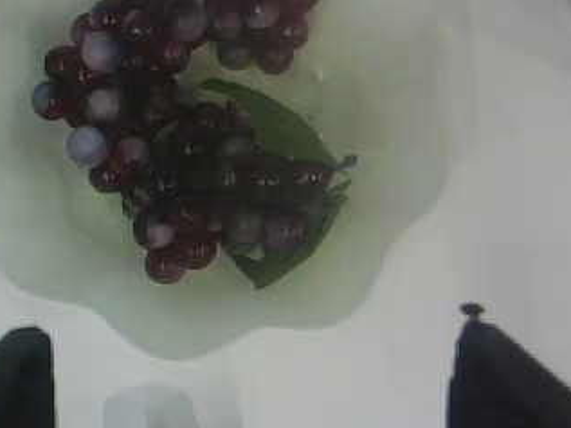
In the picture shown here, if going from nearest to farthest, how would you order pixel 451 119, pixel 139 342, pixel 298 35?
pixel 139 342, pixel 298 35, pixel 451 119

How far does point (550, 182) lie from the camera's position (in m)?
0.453

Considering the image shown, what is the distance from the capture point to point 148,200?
0.379 m

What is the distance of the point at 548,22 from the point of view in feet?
1.522

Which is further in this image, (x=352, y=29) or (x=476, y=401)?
(x=352, y=29)

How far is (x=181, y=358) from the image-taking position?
14.44 inches

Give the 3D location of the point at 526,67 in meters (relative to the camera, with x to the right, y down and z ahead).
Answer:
(0.123, -0.076, 0.459)

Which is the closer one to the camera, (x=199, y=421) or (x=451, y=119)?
(x=199, y=421)

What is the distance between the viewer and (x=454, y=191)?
44.7 centimetres

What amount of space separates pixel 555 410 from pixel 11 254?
30.4cm

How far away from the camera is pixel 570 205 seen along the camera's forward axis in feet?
1.487

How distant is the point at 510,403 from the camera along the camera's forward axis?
0.099 m

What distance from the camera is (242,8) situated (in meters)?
0.384

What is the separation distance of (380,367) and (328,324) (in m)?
0.065

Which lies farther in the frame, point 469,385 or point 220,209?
point 220,209

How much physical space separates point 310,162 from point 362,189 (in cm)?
4.4

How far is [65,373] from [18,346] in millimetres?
314

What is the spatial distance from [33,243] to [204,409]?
113 mm

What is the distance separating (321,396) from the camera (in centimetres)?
42.5

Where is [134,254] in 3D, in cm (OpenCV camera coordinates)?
(-6.8, 1.8, 39.9)

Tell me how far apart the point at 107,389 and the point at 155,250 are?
0.077 m

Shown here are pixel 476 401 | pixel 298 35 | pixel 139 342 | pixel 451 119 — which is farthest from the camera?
pixel 451 119

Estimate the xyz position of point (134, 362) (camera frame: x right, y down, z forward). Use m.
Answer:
(-0.071, 0.069, 0.415)
